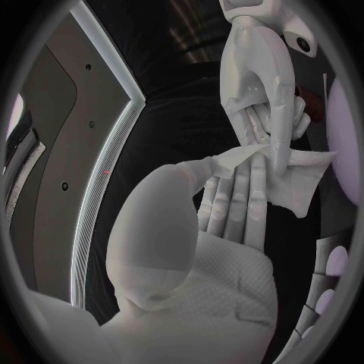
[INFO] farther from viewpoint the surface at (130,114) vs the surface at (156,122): The surface at (130,114)
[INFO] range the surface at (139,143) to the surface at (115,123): 47.7 cm
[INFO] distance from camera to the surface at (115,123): 110.8 cm
